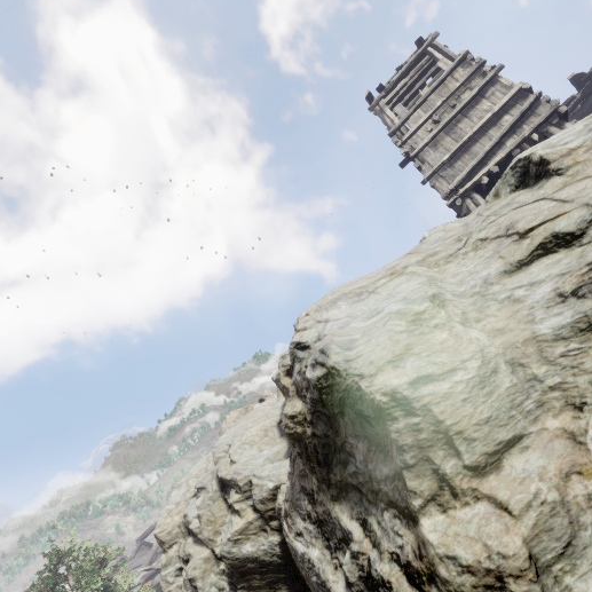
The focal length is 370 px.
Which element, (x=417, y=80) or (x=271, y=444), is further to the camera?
(x=417, y=80)

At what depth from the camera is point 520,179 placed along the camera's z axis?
4064 millimetres

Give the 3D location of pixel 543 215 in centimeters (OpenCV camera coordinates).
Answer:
(212, -68, 304)

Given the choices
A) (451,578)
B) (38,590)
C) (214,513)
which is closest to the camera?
(451,578)

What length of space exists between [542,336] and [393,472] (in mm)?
1356

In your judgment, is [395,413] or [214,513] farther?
[214,513]

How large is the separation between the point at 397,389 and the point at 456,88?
13106 mm

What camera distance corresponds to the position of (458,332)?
2.55 m

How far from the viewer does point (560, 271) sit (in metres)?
2.58

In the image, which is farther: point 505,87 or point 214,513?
point 505,87

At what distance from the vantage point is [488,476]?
206 cm

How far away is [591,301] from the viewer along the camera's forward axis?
2.27 m

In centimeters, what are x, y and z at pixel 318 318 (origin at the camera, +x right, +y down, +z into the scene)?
(24, 23, 366)

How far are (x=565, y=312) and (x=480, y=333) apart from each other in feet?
1.76

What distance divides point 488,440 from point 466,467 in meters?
0.21

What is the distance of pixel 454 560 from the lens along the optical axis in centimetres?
184

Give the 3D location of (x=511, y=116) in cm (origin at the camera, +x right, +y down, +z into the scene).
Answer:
(650, -539, 1079)

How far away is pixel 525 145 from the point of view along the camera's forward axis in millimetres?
13449

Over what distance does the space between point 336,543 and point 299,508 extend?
2.48 feet

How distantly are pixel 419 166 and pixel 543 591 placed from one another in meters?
12.6

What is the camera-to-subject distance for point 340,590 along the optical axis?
3019 mm

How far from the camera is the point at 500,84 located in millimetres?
11121

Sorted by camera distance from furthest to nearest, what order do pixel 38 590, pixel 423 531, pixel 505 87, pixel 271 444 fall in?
pixel 38 590 → pixel 505 87 → pixel 271 444 → pixel 423 531
